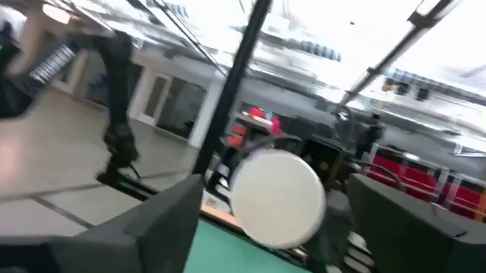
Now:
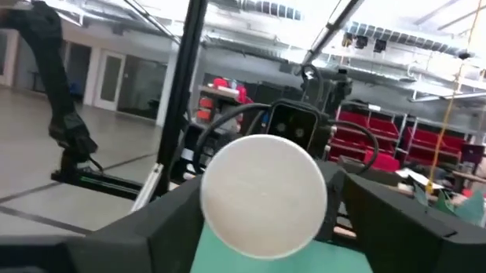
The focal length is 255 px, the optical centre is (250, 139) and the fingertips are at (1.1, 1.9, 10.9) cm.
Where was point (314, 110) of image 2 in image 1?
[340, 147]
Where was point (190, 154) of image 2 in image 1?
[225, 170]
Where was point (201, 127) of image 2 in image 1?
[237, 149]
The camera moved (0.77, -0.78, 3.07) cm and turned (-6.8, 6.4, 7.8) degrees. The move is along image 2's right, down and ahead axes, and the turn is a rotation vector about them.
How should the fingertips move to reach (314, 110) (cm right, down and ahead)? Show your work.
In image 1: (340, 147)
Lens distortion: small
With the camera's turn undone = (340, 147) rotated by (6.8, -6.4, -7.8) degrees = (308, 107)
Parallax in x = 308 − 314 = -6 px, too small to triangulate
Estimated depth ≈ 24.3 cm
Right of the camera = (x − centre x) × depth / focal length = (314 − 250) × 24.3 / 255 = 6.1 cm
Down from the camera = (y − centre y) × depth / focal length = (110 − 139) × 24.3 / 255 = -2.8 cm
From the fingertips = (right, down, depth) − fingertips = (6.1, -2.8, 24.3) − (1.1, 1.9, 10.9) = (5.0, -4.7, 13.4) cm
Is that point where the fingertips would close? no
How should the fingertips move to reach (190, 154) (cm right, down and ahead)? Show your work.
In image 1: (225, 170)
Lens distortion: small
With the camera's turn undone = (225, 170) rotated by (6.8, -6.4, -7.8) degrees = (199, 145)
Parallax in x = 199 − 190 = 9 px, too small to triangulate
Estimated depth ≈ 23.8 cm
Right of the camera = (x − centre x) × depth / focal length = (190 − 250) × 23.8 / 255 = -5.6 cm
Down from the camera = (y − centre y) × depth / focal length = (154 − 139) × 23.8 / 255 = 1.4 cm
From the fingertips = (right, down, depth) − fingertips = (-5.6, 1.4, 23.8) − (1.1, 1.9, 10.9) = (-6.7, -0.5, 12.9) cm
Is that point where the fingertips would close? no
